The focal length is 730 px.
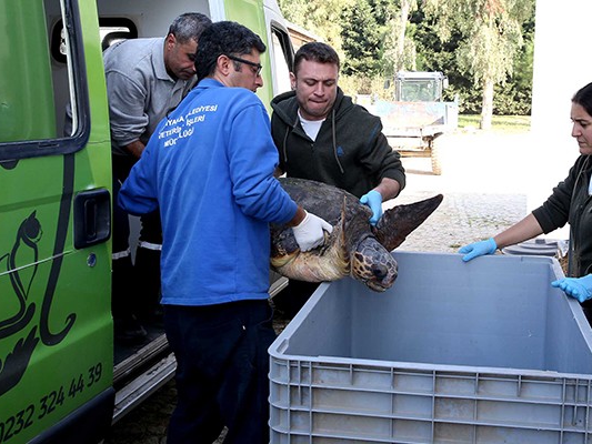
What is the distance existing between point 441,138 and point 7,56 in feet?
51.2

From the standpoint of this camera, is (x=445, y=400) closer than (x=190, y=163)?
Yes

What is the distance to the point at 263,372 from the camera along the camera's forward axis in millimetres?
2790

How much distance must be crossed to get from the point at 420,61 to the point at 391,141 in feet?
75.1

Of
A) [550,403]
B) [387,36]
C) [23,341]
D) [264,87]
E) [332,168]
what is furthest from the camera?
[387,36]

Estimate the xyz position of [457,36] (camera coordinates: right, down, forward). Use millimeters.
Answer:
(8781, -10143, 39632)

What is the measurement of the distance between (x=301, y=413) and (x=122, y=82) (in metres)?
2.42

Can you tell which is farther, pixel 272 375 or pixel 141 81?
pixel 141 81

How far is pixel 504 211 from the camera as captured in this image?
11516 millimetres

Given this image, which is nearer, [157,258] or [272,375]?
[272,375]

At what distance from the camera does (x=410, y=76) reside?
73.7 feet

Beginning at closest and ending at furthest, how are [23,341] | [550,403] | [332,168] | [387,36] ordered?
1. [550,403]
2. [23,341]
3. [332,168]
4. [387,36]

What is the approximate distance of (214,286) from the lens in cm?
267

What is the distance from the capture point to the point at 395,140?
60.6 ft

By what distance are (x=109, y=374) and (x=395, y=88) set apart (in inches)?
804

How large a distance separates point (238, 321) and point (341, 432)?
967 millimetres

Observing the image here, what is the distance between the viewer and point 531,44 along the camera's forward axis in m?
39.9

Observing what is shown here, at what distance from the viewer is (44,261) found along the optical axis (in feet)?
8.28

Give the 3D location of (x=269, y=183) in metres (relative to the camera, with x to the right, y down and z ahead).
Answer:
(-0.09, -0.13, 2.57)

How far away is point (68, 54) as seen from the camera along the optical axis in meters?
2.76

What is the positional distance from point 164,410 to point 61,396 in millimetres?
1830

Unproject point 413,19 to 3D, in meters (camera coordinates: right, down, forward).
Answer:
(6.70, -11.53, 41.41)

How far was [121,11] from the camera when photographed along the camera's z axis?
5.12 m
